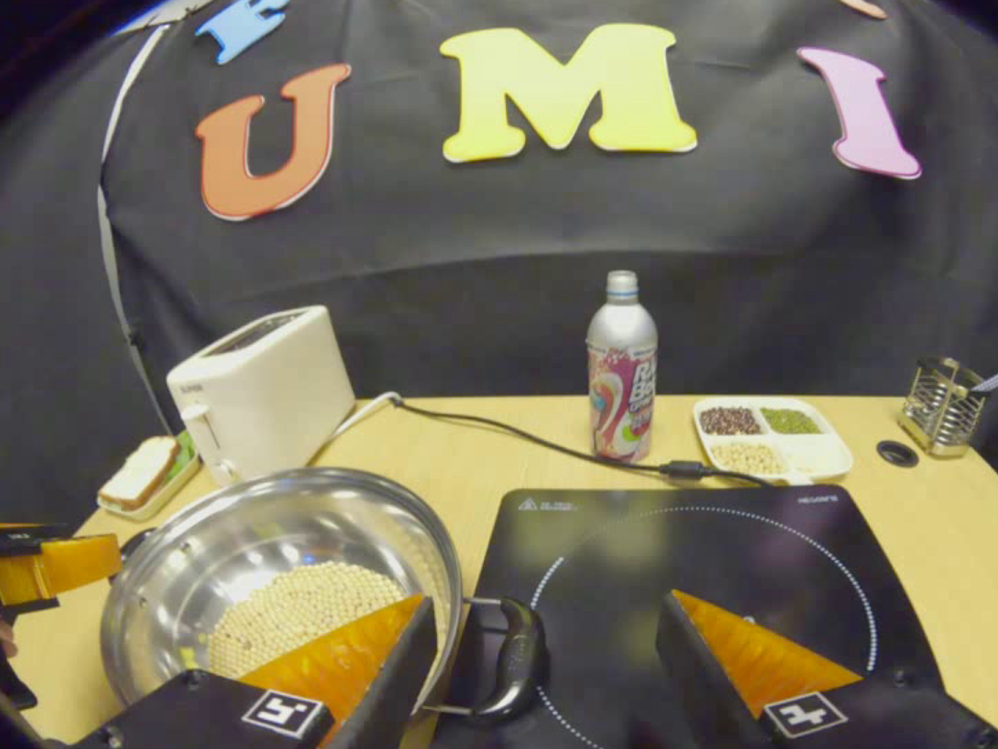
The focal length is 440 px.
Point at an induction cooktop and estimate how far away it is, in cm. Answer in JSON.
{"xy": [707, 577], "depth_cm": 24.5}
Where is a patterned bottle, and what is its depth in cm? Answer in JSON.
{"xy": [622, 367], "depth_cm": 38.1}
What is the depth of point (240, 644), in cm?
22.7
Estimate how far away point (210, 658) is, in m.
0.211
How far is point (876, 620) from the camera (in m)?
0.185
